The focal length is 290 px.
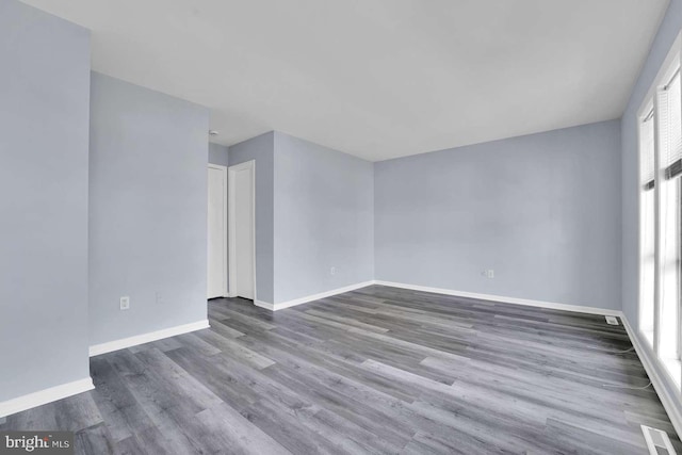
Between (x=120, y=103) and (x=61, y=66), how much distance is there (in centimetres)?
78

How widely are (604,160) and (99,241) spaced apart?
595 cm

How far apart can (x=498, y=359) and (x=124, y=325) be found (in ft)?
11.6

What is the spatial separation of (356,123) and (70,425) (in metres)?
3.89

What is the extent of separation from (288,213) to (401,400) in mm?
3035

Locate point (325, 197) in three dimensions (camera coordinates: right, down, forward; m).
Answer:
(-0.27, -0.52, 5.07)

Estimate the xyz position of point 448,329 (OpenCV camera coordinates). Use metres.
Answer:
(1.25, 1.19, 3.40)

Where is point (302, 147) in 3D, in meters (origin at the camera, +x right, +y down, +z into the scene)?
(-0.62, -1.28, 4.67)

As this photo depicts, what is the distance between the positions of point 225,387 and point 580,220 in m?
4.77

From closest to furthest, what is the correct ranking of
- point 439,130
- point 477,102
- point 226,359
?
point 226,359
point 477,102
point 439,130

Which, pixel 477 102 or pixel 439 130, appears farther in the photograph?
pixel 439 130

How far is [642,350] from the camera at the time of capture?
2543 millimetres

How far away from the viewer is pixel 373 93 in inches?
122

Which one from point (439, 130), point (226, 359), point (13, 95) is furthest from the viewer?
point (439, 130)

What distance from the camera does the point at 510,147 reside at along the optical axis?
460 cm

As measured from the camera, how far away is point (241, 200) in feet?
16.0

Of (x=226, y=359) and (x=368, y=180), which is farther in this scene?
(x=368, y=180)

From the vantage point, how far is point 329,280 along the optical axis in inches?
202

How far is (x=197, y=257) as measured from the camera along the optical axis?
3393 mm

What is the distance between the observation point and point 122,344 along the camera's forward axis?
112 inches

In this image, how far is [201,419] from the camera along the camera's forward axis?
5.96 ft

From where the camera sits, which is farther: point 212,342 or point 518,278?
point 518,278

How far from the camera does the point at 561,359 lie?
2.61 m
